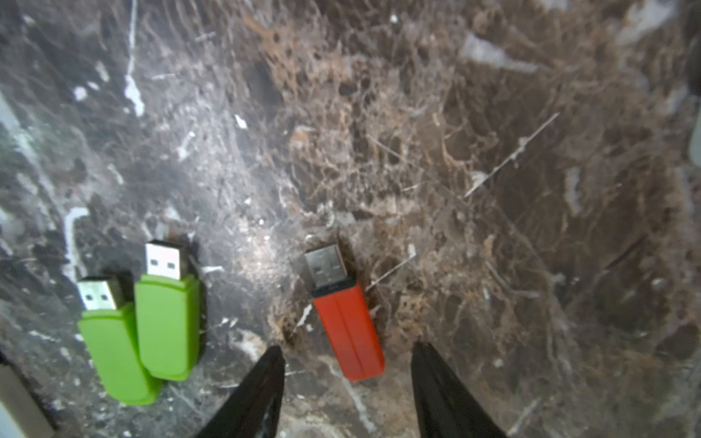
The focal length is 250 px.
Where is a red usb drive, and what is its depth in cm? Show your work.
Position in the image: (339, 300)
Endpoints: (322, 247), (364, 378)
Size in pixels = √((364 − 322)² + (378 − 247)²) = 138 px
True size ≈ 5.2 cm
Depth = focal length × true size / size in pixels = 250 × 5.2 / 138 = 9.4 cm
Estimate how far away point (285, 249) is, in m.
0.090
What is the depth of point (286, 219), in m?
0.087
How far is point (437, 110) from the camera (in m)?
0.076
